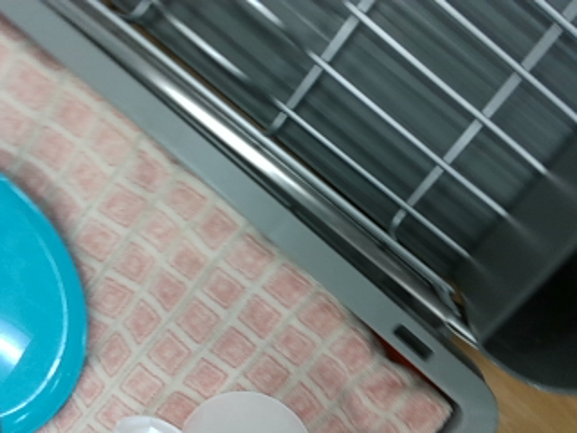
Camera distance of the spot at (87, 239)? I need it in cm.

27.5 cm

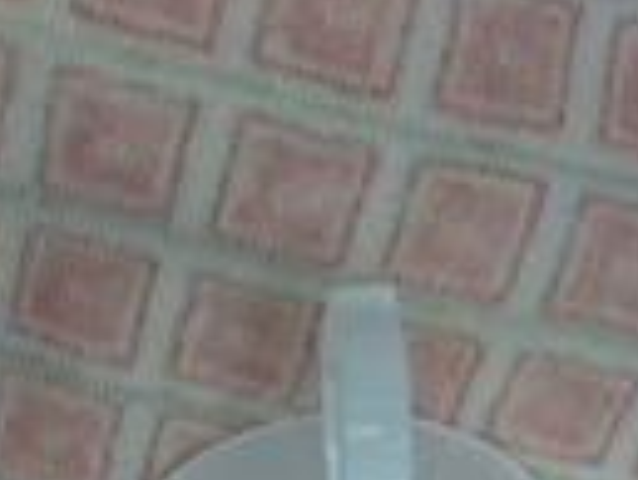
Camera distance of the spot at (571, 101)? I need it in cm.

19.1 cm

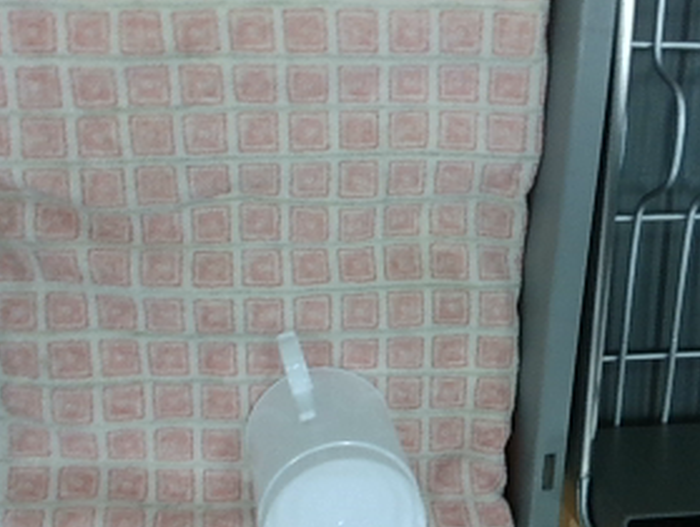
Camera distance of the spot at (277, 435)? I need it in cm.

32.6 cm

